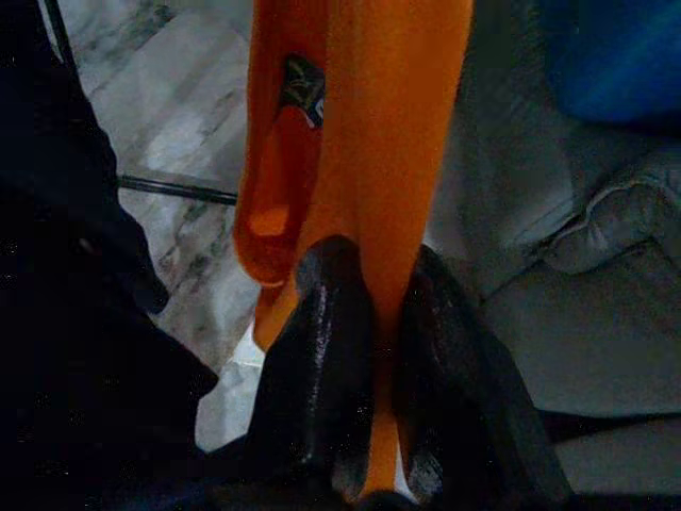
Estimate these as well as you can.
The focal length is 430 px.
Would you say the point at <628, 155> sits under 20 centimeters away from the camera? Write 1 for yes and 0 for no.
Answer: 0
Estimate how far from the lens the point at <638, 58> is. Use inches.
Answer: roughly 13.5 inches
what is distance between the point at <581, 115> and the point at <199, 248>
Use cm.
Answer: roughly 63.4 centimeters
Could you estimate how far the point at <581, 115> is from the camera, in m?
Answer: roughly 0.413 meters
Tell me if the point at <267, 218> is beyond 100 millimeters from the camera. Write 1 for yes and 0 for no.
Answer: 1
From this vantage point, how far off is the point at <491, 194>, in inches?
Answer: roughly 22.4 inches
